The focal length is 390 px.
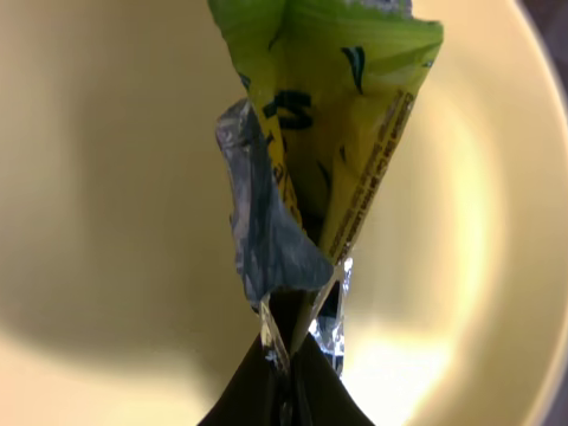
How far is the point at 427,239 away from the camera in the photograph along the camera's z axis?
0.332ft

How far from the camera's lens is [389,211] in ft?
0.331

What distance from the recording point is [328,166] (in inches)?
3.30

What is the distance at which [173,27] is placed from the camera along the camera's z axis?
94 mm

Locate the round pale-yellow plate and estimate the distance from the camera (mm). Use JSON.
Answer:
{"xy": [65, 225], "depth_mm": 99}

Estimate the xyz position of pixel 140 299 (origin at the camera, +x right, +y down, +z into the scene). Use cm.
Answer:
(-3.9, 2.4, 10.5)

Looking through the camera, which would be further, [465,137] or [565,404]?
[565,404]

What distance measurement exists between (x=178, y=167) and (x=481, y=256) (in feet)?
0.269

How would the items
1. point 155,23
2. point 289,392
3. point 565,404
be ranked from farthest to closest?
point 565,404
point 155,23
point 289,392

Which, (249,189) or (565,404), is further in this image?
(565,404)

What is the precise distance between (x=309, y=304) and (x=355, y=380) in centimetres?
4.1

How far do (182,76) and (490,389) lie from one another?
11.4cm

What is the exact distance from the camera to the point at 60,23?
0.295 ft

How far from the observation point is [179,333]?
0.107 metres

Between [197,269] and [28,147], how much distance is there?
52mm

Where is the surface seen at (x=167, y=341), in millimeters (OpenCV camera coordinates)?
(-33, 36, 107)

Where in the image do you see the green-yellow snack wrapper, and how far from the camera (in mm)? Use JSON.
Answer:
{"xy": [343, 130], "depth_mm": 80}

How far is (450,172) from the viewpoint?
9.7 cm

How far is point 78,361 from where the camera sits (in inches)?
4.14
